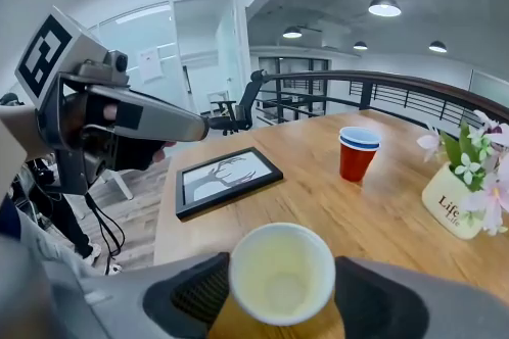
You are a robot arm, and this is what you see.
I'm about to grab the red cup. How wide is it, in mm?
About 59 millimeters across.
